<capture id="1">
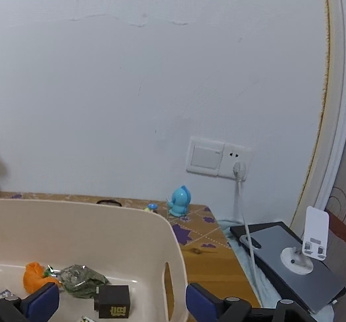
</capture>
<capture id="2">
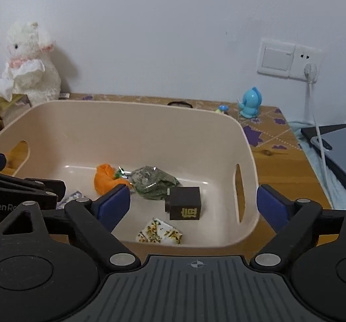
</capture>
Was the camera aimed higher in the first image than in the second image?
Yes.
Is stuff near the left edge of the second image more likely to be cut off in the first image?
Yes.
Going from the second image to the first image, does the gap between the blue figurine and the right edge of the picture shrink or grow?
Grow.
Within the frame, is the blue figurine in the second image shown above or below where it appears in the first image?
Above.
